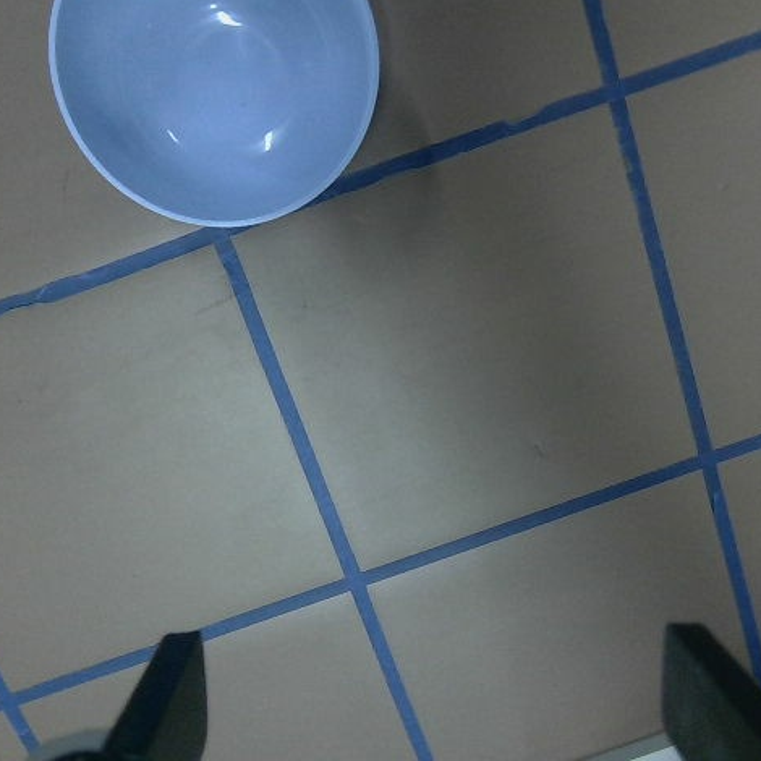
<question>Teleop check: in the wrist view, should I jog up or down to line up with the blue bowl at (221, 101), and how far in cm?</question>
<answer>The blue bowl is 17.7 cm up.</answer>
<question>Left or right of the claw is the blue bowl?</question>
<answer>Pretty sure it's left.</answer>
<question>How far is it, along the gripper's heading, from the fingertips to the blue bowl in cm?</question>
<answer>Looks like 26.9 cm.</answer>
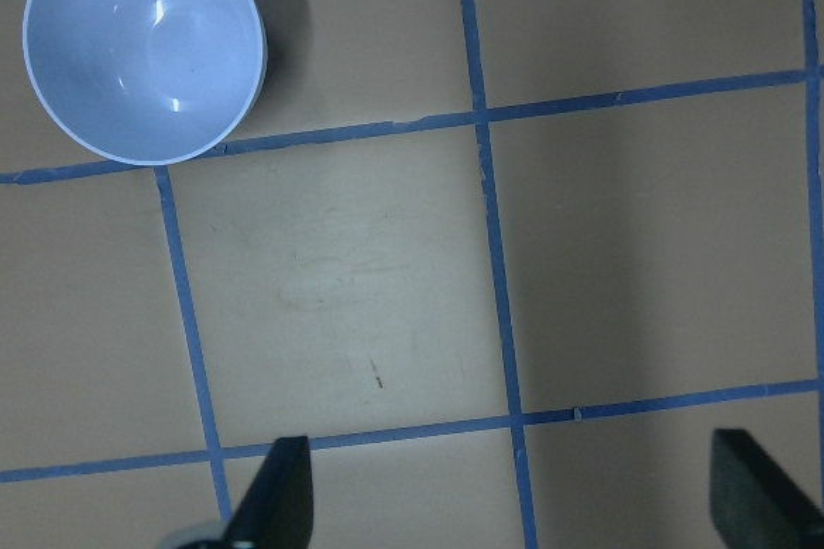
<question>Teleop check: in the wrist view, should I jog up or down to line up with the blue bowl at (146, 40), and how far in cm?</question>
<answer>The blue bowl is 14.4 cm up.</answer>
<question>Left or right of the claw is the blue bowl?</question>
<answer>Pretty sure it's left.</answer>
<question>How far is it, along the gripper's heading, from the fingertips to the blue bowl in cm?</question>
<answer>Looks like 31.7 cm.</answer>
